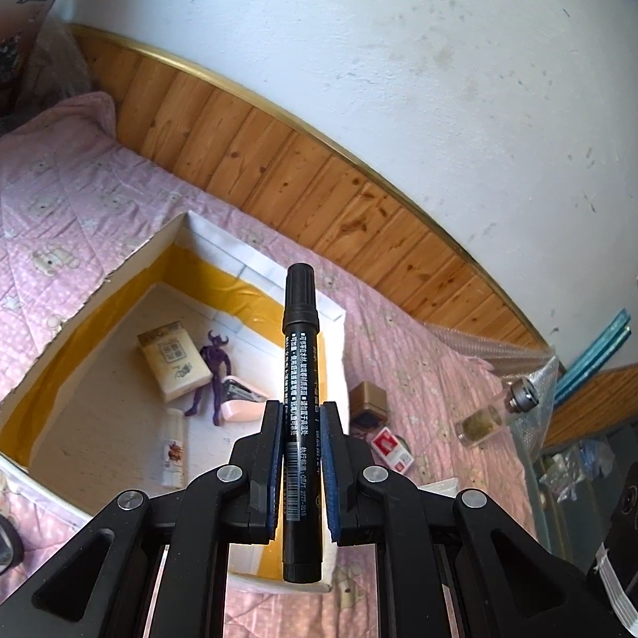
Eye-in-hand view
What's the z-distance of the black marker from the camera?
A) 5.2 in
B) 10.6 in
A
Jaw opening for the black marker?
0.5 in
